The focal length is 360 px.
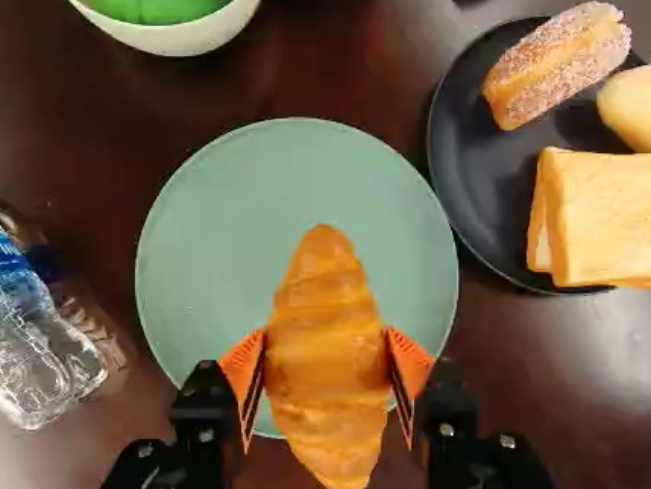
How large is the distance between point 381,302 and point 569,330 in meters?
0.176

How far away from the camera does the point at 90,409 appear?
27.3 centimetres

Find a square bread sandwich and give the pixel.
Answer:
(615, 222)

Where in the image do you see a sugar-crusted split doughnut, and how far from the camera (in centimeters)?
(559, 64), 29.2 centimeters

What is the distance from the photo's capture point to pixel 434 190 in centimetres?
31.2

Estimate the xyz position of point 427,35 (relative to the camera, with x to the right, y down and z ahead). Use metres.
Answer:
(0.093, -0.189, 0.354)

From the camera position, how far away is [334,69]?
341 mm

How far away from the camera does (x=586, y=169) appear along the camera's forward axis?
0.299 m

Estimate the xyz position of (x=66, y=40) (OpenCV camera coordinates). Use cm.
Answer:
(-21.6, -16.9, 32.4)

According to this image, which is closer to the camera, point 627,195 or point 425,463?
point 425,463

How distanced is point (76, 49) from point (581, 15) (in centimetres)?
40.9

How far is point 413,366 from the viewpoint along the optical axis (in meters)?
0.153

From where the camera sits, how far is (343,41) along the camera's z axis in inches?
13.61

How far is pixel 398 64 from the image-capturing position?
0.347 m

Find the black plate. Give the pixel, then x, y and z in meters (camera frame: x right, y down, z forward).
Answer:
(452,193), at (0.110, -0.043, 0.322)

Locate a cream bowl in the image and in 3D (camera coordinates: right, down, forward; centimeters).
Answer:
(190, 35), at (-9.7, -14.8, 27.9)

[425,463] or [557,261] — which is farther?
[557,261]

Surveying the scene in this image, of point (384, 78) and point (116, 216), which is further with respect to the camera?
point (384, 78)

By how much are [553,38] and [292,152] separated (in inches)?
8.64

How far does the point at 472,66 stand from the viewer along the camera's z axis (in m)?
0.341

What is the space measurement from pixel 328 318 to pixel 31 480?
28.5 centimetres

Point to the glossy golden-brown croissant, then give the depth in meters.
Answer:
(327, 362), 0.161 meters
